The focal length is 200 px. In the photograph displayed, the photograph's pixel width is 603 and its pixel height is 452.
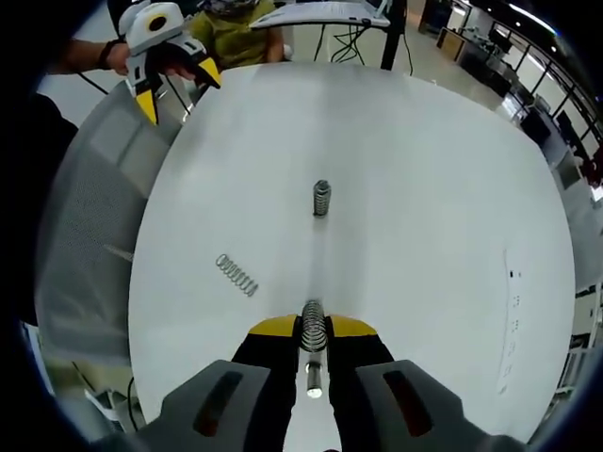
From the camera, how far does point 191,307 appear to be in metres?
0.187

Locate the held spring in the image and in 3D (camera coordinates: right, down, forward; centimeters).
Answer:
(313, 325), at (0.2, 5.6, 10.8)

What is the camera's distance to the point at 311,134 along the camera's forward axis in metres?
0.264

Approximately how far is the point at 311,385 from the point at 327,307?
83mm

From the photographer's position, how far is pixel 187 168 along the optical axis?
0.249m

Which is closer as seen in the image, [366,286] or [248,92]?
[366,286]

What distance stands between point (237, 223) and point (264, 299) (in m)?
0.091

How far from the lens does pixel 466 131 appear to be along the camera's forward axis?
290 mm

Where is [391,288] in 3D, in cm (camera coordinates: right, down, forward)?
(8.7, 6.3, 19.6)

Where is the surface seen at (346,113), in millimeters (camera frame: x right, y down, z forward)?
(59, -190, 282)

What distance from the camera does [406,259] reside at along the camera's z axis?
206mm

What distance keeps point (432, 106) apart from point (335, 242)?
1.236ft

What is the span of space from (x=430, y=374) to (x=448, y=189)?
252 millimetres

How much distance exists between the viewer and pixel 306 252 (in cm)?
20.9

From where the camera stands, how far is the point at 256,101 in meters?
0.297

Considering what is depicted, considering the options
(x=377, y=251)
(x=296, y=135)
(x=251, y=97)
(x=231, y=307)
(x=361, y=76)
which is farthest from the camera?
(x=361, y=76)

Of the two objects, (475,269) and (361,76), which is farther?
(361,76)

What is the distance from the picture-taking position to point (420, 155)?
0.839 ft
